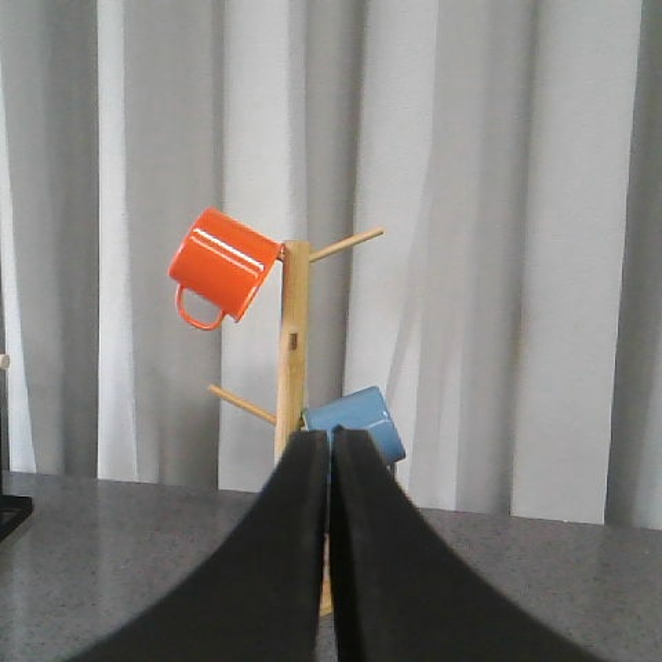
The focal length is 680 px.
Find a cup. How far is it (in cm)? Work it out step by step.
Location: (222, 262)
Edges: (178, 253), (254, 293)
Size in pixels = √((254 - 178)² + (293 - 253)²) = 86 px
Real size ≈ 6.5 cm
Depth = focal length · real size / size in pixels = 680 · 6.5 / 86 = 51.4 cm
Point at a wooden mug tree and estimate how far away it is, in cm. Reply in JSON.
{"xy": [298, 255], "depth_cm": 52.1}
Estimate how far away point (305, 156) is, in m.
0.639
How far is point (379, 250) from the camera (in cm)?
66.8
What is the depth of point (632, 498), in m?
0.713
